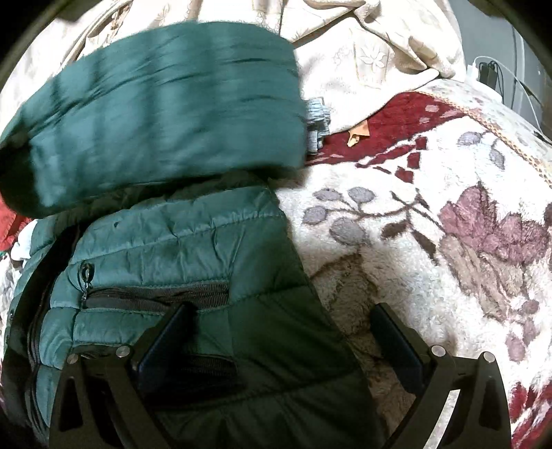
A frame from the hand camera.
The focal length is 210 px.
[request] Are the camera and the point at [350, 249] less than 100 millimetres apart?
[reply] No
[request] Locate a zipped pocket with one point.
[reply] [155, 296]
[request] Which is further into the scene, the point at [154, 325] or the floral blanket seen at [431, 241]?
[reply] The floral blanket seen at [431, 241]
[request] The point at [390, 325] is how far from the point at [327, 166]? (Unit: mm) Roughly is fine. Write numbers in words.
[reply] One hundred seventy-nine millimetres
